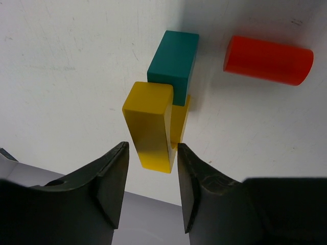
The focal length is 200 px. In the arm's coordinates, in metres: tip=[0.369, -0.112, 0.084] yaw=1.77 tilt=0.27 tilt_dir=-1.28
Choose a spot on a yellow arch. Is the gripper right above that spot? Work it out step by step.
Yellow arch: at (150, 125)
Going straight down, the gripper lands at: (152, 146)
Error right in the image ≈ 0.002 m
Error up in the image ≈ 0.034 m
Image right, in the arm's axes = (cos(yaw), sin(yaw)) = (cos(1.77), sin(1.77)) = (-0.198, 0.980)
Image up, in the arm's axes = (-sin(yaw), cos(yaw)) = (-0.980, -0.198)
Move = error right * image right + error up * image up = 0.002 * (-0.198, 0.980) + 0.034 * (-0.980, -0.198) = (-0.034, -0.005) m
Goal = tip + move = (0.369, -0.112) + (-0.034, -0.005) = (0.335, -0.117) m
Distance to move = sqrt((-0.034)^2 + (-0.005)^2) = 0.034 m
Lined up (within 0.02 m)? 0.034 >= 0.02, so no
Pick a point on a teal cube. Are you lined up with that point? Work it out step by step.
Teal cube: at (173, 66)
Going straight down, the gripper lands at: (152, 146)
Error right in the image ≈ 0.007 m
Error up in the image ≈ 0.053 m
Image right, in the arm's axes = (cos(yaw), sin(yaw)) = (cos(1.77), sin(1.77)) = (-0.198, 0.980)
Image up, in the arm's axes = (-sin(yaw), cos(yaw)) = (-0.980, -0.198)
Move = error right * image right + error up * image up = 0.007 * (-0.198, 0.980) + 0.053 * (-0.980, -0.198) = (-0.053, -0.004) m
Goal = tip + move = (0.369, -0.112) + (-0.053, -0.004) = (0.316, -0.116) m
Distance to move = sqrt((-0.053)^2 + (-0.004)^2) = 0.053 m
Lined up (within 0.02 m)? 0.053 >= 0.02, so no
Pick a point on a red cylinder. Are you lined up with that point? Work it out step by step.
Red cylinder: at (268, 60)
Going straight down, the gripper lands at: (152, 146)
Error right in the image ≈ 0.064 m
Error up in the image ≈ 0.052 m
Image right, in the arm's axes = (cos(yaw), sin(yaw)) = (cos(1.77), sin(1.77)) = (-0.198, 0.980)
Image up, in the arm's axes = (-sin(yaw), cos(yaw)) = (-0.980, -0.198)
Move = error right * image right + error up * image up = 0.064 * (-0.198, 0.980) + 0.052 * (-0.980, -0.198) = (-0.064, 0.052) m
Goal = tip + move = (0.369, -0.112) + (-0.064, 0.052) = (0.305, -0.060) m
Distance to move = sqrt((-0.064)^2 + 0.052^2) = 0.082 m
Lined up (within 0.02 m)? 0.082 >= 0.02, so no
